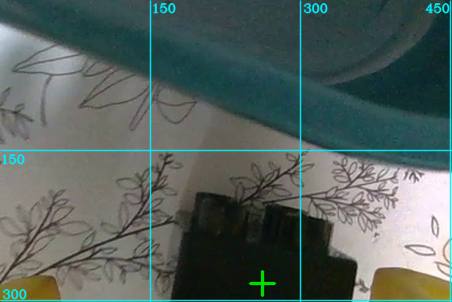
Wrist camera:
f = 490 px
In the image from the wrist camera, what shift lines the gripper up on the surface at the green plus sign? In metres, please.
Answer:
0.01 m to the right, 0.01 m up
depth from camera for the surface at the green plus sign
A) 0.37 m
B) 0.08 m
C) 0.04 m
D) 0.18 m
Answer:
B
